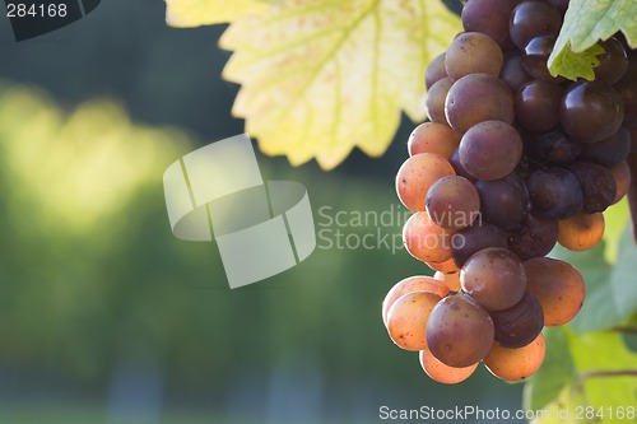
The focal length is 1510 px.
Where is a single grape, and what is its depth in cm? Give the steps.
Pixel: (459, 331)
Edges: (454, 296), (465, 366)
Size in pixels = sqrt((465 - 454)^2 + (366 - 296)^2) = 71 px
Actual size ≈ 1.5 cm
Distance from the camera = focal length * actual size / size in pixels = 1510 * 1.5 / 71 = 31.9 cm
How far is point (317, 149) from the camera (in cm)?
47.0
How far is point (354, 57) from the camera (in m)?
0.46
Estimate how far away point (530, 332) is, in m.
0.32
